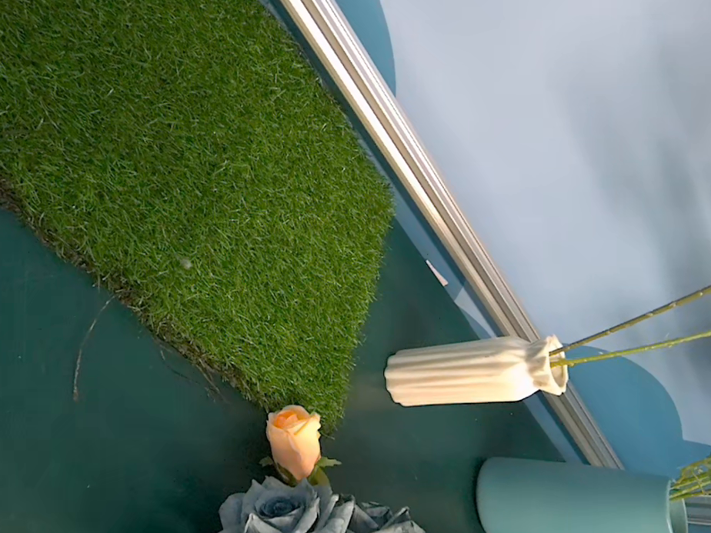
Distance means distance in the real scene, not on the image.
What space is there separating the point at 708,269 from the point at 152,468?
58.2 cm

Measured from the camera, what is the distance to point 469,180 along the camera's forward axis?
602mm

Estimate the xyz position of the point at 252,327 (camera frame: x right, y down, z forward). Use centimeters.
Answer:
(-8.8, 4.9, 42.8)

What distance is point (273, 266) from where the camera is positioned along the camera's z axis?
0.46 m

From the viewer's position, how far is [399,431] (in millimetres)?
572

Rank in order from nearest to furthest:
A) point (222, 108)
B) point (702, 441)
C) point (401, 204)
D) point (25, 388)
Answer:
point (25, 388) < point (222, 108) < point (401, 204) < point (702, 441)

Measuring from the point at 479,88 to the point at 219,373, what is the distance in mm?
354

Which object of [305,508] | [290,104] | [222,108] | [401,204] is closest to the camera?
[305,508]

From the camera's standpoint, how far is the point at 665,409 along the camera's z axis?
77.9 centimetres

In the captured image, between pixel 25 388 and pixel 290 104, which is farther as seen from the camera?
pixel 290 104

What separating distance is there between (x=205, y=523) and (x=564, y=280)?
0.49 metres

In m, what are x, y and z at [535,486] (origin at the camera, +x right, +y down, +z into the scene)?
(0.206, 0.240, 0.621)

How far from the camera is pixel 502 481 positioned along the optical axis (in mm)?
644

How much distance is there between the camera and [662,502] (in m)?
0.55

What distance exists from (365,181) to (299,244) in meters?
0.13

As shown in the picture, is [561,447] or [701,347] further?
[561,447]

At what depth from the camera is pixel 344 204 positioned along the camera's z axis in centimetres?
54.2

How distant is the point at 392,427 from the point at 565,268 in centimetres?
27.9

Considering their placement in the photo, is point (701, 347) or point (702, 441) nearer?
point (701, 347)

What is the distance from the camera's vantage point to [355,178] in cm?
56.2

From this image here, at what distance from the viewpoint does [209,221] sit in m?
0.41

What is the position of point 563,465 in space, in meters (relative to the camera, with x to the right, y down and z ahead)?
(0.239, 0.218, 0.624)

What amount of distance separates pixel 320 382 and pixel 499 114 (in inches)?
12.04
